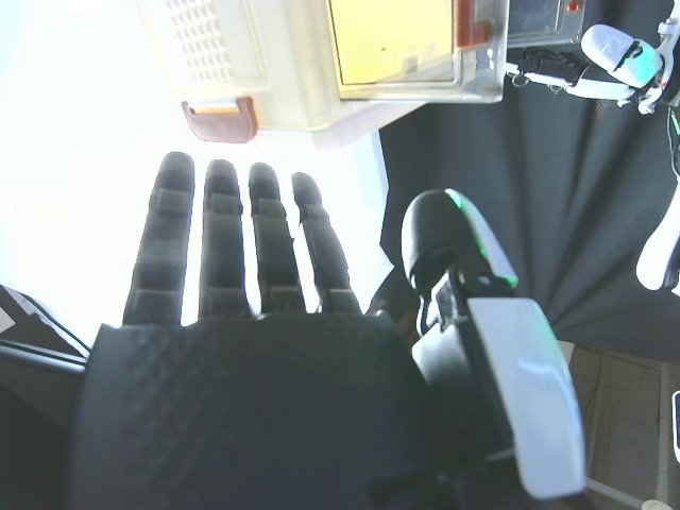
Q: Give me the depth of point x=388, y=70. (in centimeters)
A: The camera is 17.1 centimeters from point x=388, y=70.
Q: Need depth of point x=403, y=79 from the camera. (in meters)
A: Around 0.169 meters.
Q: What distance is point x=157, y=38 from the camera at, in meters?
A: Approximately 0.202 meters.
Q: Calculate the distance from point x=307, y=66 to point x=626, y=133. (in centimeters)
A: I'd say 72.1 centimeters.
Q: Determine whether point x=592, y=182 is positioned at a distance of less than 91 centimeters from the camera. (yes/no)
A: Yes
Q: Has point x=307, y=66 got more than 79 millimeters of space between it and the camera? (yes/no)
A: Yes
